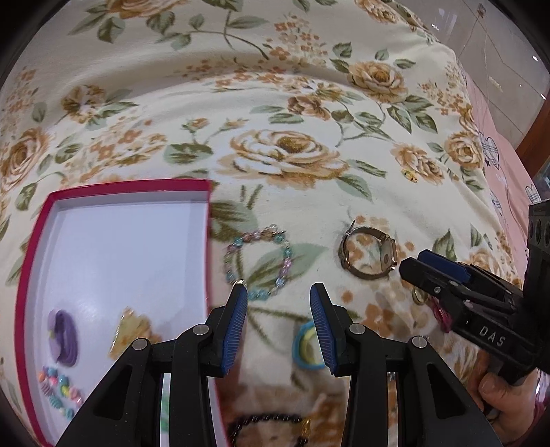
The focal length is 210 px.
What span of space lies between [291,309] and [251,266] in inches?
1.95

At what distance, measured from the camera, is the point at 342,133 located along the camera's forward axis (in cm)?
31.1

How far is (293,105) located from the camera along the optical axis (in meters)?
0.33

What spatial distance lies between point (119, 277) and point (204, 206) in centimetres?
10.7

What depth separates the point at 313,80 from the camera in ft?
1.22

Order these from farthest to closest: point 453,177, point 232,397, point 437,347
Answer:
1. point 453,177
2. point 437,347
3. point 232,397

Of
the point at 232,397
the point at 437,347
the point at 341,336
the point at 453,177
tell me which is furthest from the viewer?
the point at 453,177

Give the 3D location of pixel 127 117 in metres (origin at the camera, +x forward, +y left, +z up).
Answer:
(0.245, 0.253, 0.198)

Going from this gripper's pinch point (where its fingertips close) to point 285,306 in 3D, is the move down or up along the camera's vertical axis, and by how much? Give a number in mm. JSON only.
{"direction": "down", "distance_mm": 22}

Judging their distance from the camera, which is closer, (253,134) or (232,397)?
(232,397)

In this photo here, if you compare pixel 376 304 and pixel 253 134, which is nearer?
pixel 376 304

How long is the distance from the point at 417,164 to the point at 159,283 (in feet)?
1.43

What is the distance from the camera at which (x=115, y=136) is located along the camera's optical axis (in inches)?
8.89

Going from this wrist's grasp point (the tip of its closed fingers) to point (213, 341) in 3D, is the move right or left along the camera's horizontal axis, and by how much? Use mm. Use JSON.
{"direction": "left", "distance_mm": 25}

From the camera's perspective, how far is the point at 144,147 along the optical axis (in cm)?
22.5

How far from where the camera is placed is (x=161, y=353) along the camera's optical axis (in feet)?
0.21

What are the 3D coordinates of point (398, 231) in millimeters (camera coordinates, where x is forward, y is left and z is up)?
(225, -144, 5)

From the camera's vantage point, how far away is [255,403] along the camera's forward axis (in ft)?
0.38

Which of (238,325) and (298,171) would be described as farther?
(298,171)

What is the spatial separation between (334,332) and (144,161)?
0.877 feet

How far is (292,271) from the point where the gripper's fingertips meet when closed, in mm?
51

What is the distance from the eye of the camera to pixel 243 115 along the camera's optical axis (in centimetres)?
28.5

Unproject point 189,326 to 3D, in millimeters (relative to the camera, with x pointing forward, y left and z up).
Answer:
(141, 68, -70)

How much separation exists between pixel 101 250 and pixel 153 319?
8.7cm

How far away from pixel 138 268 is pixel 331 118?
0.37 metres

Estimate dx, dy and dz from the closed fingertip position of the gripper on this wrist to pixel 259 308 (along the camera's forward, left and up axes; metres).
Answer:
(0.029, 0.015, -0.023)

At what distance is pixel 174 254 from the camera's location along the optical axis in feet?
0.55
